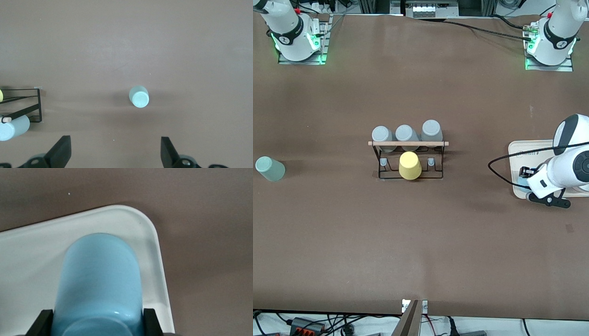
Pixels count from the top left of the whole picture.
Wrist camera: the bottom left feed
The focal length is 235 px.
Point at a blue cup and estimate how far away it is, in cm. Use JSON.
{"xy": [97, 307], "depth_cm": 13.0}
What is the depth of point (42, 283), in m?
0.218
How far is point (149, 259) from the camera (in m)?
0.216
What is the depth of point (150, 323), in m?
0.135
